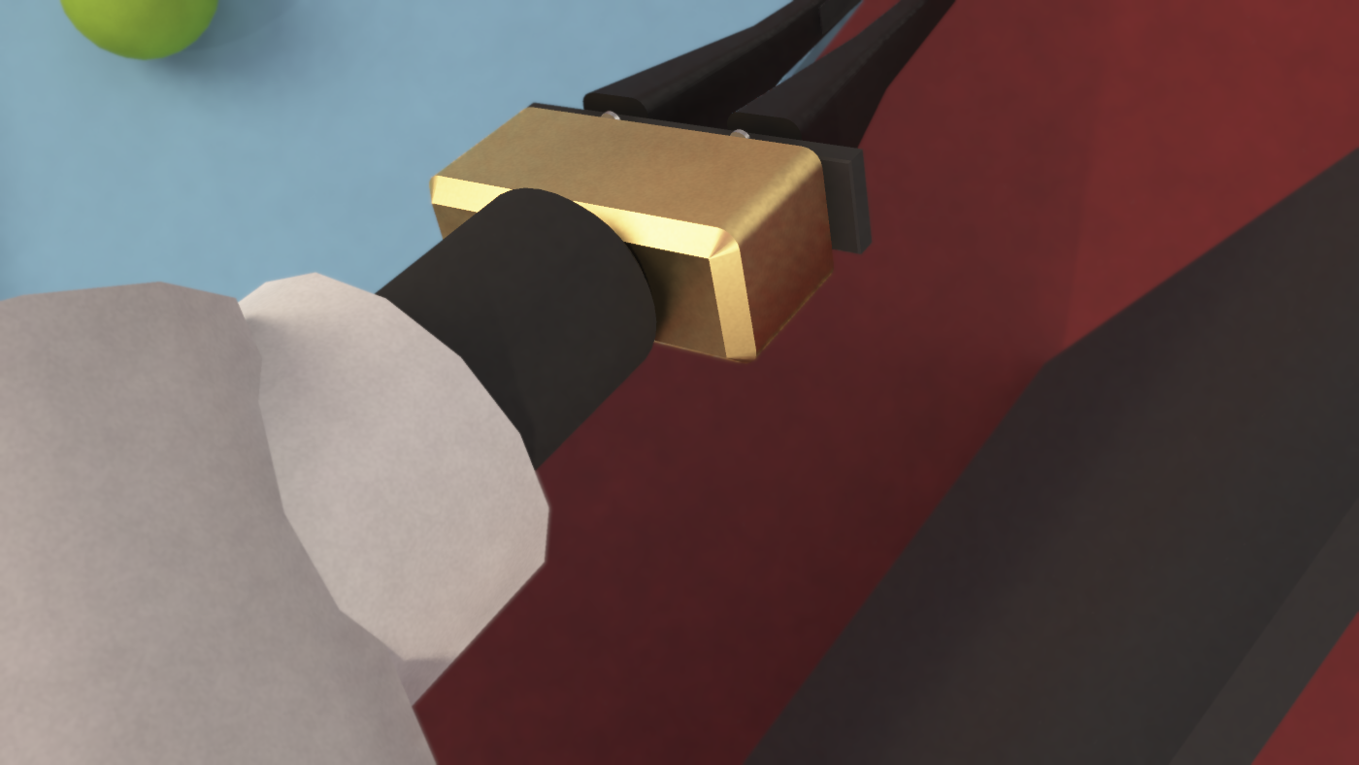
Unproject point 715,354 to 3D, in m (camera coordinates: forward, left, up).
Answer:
(0.276, -0.007, 0.005)

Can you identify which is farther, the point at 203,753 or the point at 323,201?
the point at 323,201

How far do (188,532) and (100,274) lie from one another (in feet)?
1.831

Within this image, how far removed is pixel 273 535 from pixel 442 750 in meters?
1.384

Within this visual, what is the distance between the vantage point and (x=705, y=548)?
5.066 feet

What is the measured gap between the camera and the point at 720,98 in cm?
33.8

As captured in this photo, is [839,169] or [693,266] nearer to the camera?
[693,266]

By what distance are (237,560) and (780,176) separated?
0.133m

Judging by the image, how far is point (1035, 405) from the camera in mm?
1380

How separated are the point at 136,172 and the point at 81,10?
0.272 feet

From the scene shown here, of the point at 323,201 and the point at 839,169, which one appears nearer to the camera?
the point at 839,169

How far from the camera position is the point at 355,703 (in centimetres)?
19.3

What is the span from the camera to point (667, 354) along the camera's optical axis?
157.8cm

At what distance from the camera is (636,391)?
61.89 inches

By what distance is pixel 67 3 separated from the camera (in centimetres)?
65.8

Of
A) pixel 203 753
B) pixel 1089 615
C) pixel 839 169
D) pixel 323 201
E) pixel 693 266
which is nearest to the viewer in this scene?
pixel 203 753

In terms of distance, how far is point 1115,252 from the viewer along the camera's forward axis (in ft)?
5.227

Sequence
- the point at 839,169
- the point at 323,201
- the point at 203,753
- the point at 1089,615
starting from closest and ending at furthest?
the point at 203,753 → the point at 839,169 → the point at 1089,615 → the point at 323,201

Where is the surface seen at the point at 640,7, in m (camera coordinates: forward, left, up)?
(0.712, 0.020, 0.190)

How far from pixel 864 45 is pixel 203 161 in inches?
18.24

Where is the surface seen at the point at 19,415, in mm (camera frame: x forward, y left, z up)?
(177, 83, -4)

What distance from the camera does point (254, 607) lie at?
0.186 meters
